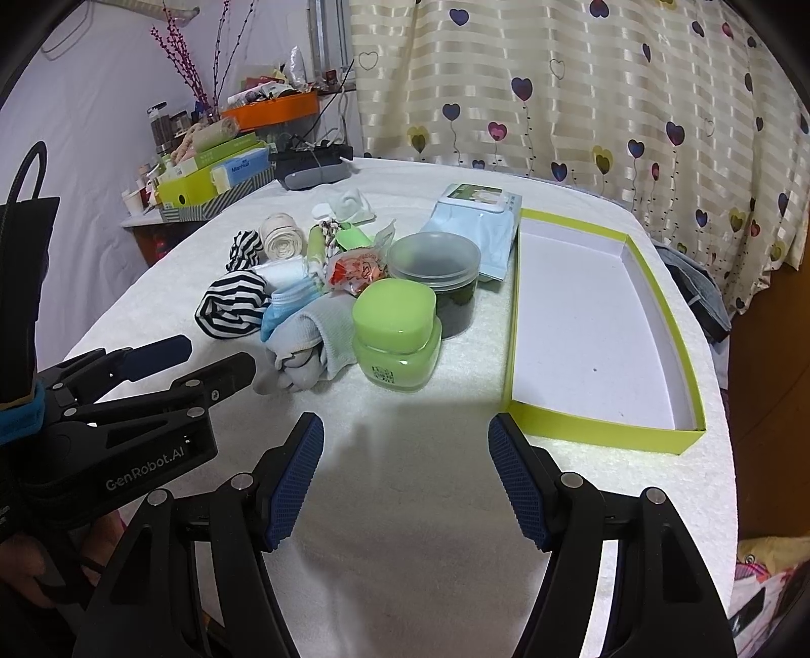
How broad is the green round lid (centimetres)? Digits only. 4.7
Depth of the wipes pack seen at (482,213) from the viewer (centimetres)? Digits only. 25.5
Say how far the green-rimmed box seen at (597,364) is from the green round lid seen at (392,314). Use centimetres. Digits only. 16.5
